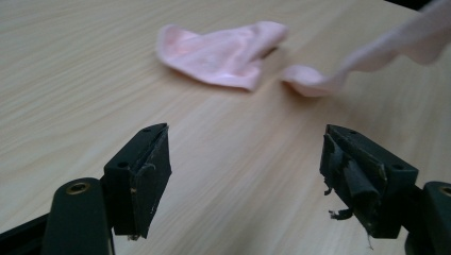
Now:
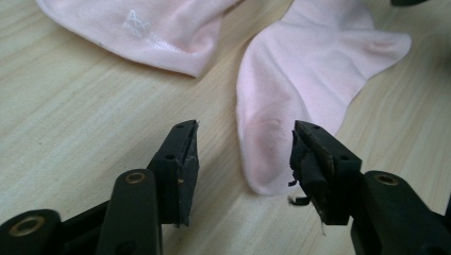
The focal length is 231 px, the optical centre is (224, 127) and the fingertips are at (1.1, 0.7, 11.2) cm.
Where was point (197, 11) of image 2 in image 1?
[247, 53]
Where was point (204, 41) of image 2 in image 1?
[252, 70]
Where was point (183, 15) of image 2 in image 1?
[238, 56]
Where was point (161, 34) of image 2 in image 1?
[225, 69]
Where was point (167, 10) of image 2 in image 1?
[228, 55]
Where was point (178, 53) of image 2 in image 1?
[236, 77]
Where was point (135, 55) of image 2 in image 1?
[211, 80]
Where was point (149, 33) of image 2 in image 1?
[218, 69]
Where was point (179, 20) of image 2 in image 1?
[236, 59]
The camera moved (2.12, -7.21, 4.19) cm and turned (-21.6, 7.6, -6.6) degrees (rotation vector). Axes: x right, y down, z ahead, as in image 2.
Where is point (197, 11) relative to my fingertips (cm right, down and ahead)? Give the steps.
Same point in image 1: (247, 53)
Lens distortion: small
With the camera's turn undone = (247, 53) rotated by (21.6, -7.6, 6.6) degrees = (234, -59)
Shift in y = -59 - 11 = -70 px
Pixels from centre = -59 - 127 = -186 px
Depth = (focal length * move down - pixels from centre * move ahead) / shift = (231 * (-7.21) - (-186) * 4.19) / (-70) = (-1665.51 - (-779.34)) / (-70) = -886.17 / (-70) = 12.7 cm
Right of the camera = (x - centre x) * depth / focal length = (197 - 224) * 12.7 / 231 = -1.5 cm
Down from the camera = (y - centre y) * depth / focal length = (11 - 127) * 12.7 / 231 = -6.4 cm
From the fingertips = (right, down, depth) - fingertips = (-1.5, -6.4, 12.7) - (1.1, 0.7, 11.2) = (-2.6, -7.1, 1.5) cm
Between the fingers? no
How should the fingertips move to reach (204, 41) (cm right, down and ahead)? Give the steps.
Same point in image 1: (252, 70)
Lens distortion: small
With the camera's turn undone = (252, 70) rotated by (21.6, -7.6, 6.6) degrees = (236, -33)
Shift in y = -33 - 41 = -74 px
Pixels from centre = -33 - 127 = -160 px
Depth = (focal length * move down - pixels from centre * move ahead) / shift = (231 * (-7.21) - (-160) * 4.19) / (-74) = (-1665.51 - (-670.4)) / (-74) = -995.11 / (-74) = 13.4 cm
Right of the camera = (x - centre x) * depth / focal length = (204 - 224) * 13.4 / 231 = -1.2 cm
Down from the camera = (y - centre y) * depth / focal length = (41 - 127) * 13.4 / 231 = -5.0 cm
From the fingertips = (right, down, depth) - fingertips = (-1.2, -5.0, 13.4) - (1.1, 0.7, 11.2) = (-2.3, -5.7, 2.2) cm
Between the fingers? no
